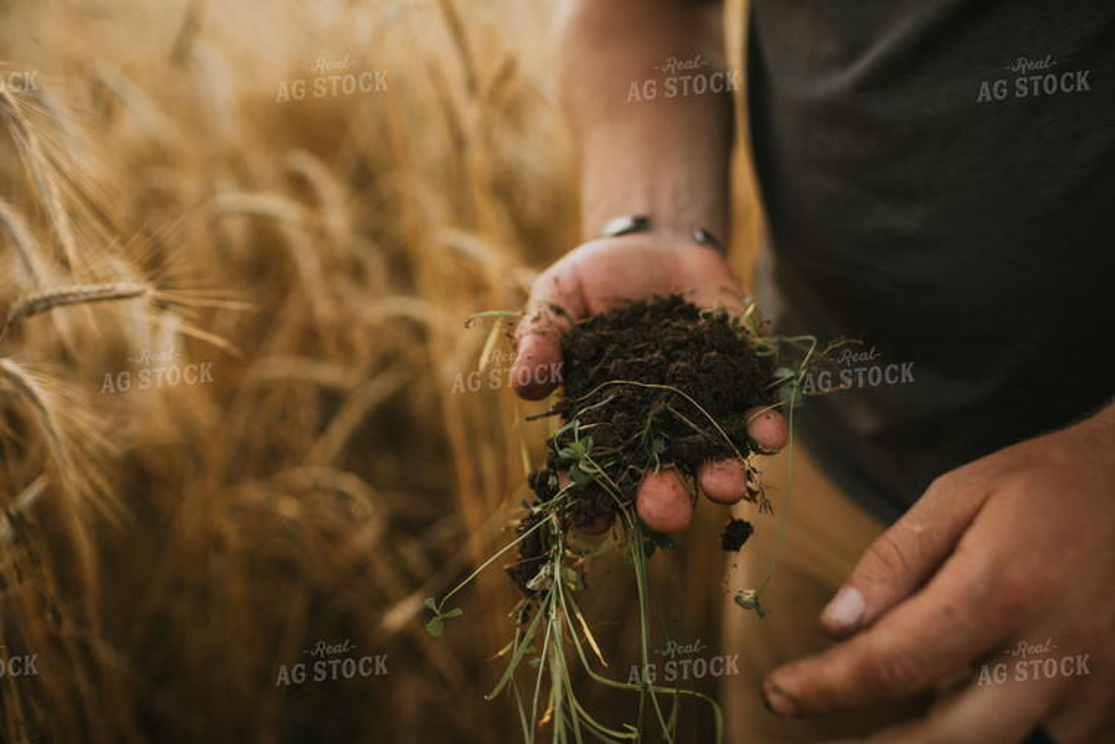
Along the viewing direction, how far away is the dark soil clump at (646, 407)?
32.9 cm
